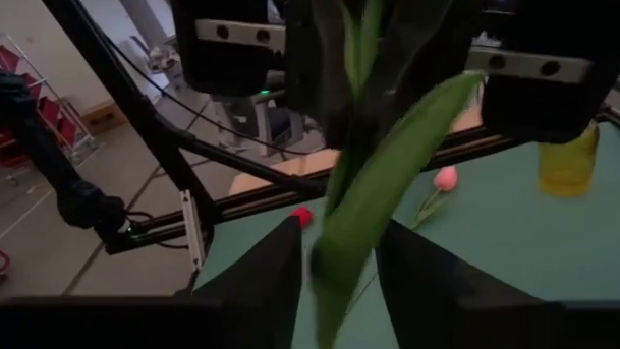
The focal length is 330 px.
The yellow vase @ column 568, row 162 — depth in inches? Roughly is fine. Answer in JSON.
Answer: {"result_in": 17}
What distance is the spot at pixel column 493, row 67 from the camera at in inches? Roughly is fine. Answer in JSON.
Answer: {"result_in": 5}
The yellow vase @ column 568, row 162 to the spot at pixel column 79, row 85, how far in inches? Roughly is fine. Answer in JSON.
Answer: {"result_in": 230}
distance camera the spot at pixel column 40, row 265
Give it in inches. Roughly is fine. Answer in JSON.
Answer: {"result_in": 101}
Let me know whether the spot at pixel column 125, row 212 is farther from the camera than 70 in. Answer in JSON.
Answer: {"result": false}
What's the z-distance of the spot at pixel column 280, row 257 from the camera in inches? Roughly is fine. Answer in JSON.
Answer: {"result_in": 3}
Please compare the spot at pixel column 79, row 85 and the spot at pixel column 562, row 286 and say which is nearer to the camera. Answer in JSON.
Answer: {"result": "spot at pixel column 562, row 286"}
